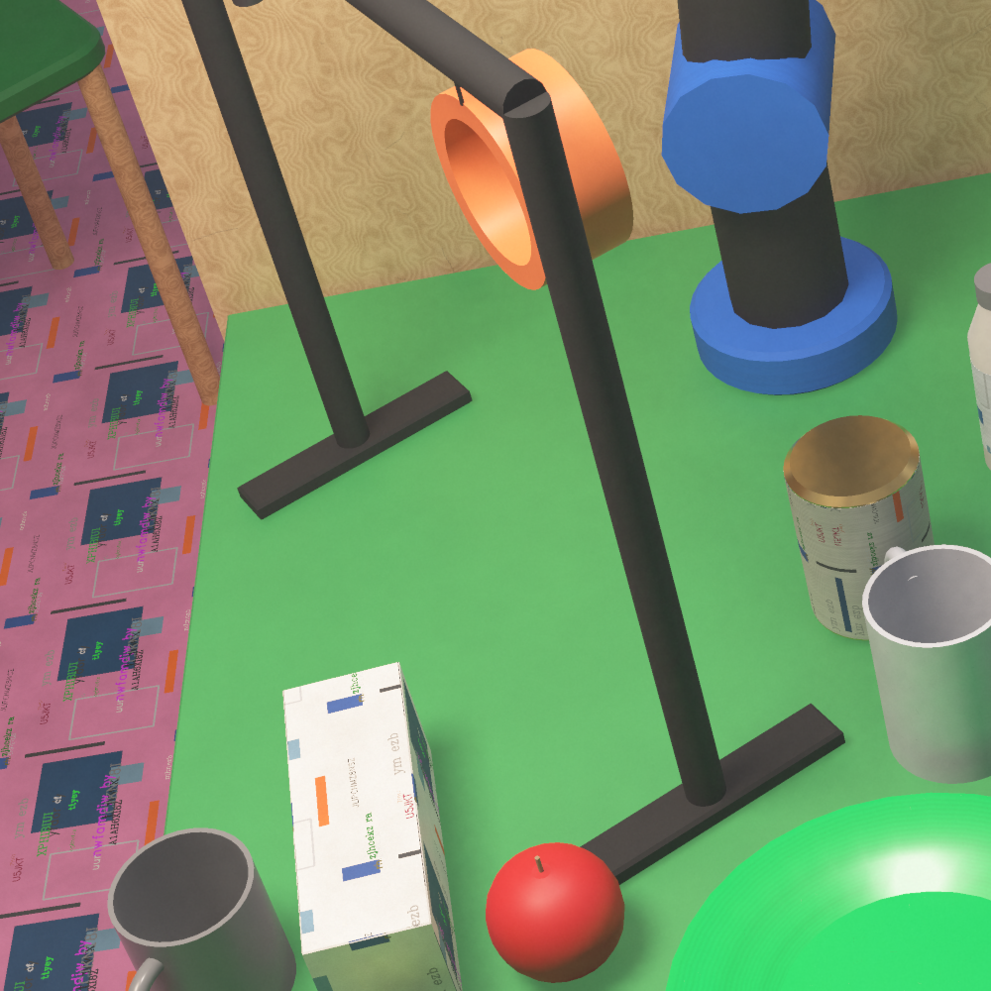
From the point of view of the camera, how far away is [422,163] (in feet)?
5.918

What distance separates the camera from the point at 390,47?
68.68 inches

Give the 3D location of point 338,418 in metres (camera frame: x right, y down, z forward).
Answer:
(-0.100, -0.049, 1.703)

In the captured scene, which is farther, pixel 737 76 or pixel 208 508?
pixel 208 508

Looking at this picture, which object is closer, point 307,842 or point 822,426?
point 307,842

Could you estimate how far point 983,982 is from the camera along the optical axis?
4.293 feet

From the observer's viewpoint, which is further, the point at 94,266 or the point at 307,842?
the point at 94,266

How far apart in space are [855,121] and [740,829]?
22.37 inches

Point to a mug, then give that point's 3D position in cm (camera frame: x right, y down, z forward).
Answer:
(934,677), at (22.2, 9.2, 136.0)

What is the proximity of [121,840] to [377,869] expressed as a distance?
114.3 cm

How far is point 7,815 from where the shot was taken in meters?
2.518

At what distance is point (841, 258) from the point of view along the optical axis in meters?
1.672

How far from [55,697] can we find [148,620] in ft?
0.402

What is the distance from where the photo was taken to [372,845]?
1372 mm

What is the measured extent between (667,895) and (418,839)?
0.137 m

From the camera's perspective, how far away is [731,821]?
1.428 m

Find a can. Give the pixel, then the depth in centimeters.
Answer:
(853, 510), 143.3 centimeters

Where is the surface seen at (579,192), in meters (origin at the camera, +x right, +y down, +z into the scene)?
(0.038, -0.137, 1.214)

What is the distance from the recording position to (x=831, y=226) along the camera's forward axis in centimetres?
164.7
